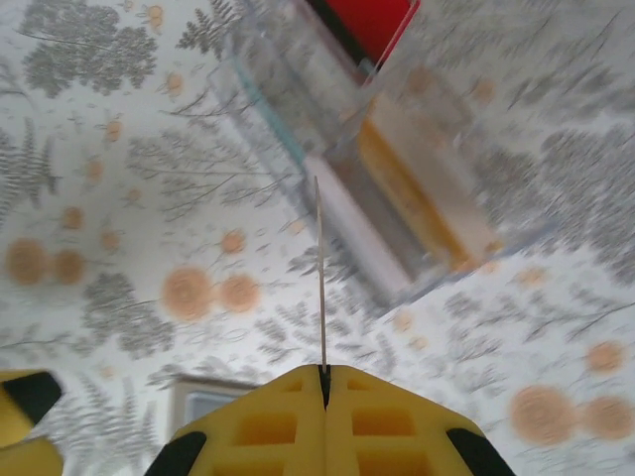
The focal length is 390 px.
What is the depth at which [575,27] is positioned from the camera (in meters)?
0.255

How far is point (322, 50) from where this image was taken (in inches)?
11.09

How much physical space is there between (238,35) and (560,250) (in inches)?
10.88

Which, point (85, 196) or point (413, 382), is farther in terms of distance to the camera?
point (85, 196)

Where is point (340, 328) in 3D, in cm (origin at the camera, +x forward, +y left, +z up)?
(27.5, -1.4, -6.5)

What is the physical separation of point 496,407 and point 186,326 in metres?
0.228

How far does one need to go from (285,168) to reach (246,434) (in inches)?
9.13

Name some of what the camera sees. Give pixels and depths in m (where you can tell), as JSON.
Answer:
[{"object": "red card", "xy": [369, 20], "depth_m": 0.181}, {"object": "thin credit card", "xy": [319, 279]}]

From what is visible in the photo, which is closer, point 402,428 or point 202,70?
point 402,428

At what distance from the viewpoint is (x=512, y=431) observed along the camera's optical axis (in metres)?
0.255

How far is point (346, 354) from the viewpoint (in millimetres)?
274

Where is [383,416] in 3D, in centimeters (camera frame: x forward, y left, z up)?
(7.0, -1.2, -3.3)

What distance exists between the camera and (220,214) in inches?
11.47

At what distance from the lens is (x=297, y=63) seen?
285 millimetres

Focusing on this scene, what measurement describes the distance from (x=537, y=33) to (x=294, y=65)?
0.168 m

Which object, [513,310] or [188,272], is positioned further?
[188,272]

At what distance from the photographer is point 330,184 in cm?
19.7

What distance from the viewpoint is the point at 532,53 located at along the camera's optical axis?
0.259 m
